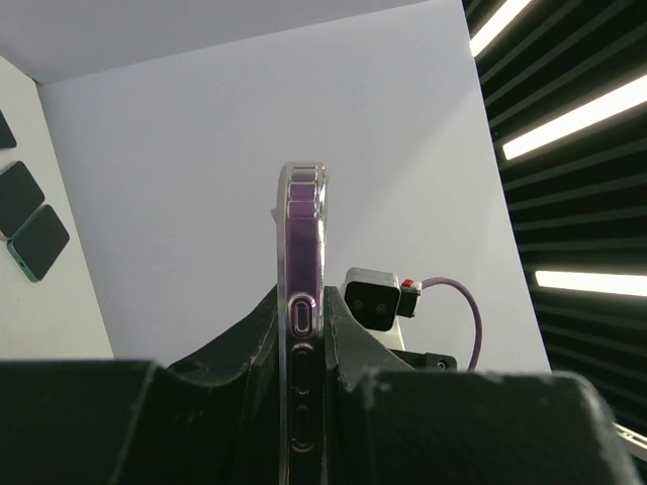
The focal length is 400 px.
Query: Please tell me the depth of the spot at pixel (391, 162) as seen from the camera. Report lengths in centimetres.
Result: About 91.2 cm
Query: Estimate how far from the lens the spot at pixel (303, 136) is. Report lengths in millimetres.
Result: About 876 mm
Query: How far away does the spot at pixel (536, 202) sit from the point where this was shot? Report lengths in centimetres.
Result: About 272.2 cm
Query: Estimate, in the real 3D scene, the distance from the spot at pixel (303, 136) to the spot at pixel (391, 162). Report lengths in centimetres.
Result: About 20.9 cm
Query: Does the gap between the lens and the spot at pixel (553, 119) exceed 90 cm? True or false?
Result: True
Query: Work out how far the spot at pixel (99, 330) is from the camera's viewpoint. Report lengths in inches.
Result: About 28.0 in
